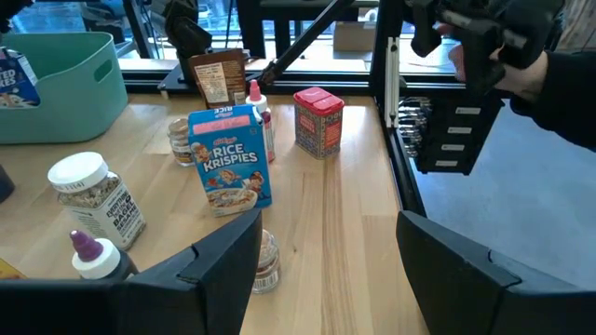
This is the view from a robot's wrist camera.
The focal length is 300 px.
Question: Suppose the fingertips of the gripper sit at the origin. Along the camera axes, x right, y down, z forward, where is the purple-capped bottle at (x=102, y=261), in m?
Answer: (-0.155, 0.048, 0.109)

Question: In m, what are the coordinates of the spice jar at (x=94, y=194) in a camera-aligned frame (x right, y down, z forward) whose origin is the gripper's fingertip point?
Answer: (-0.204, 0.004, 0.172)

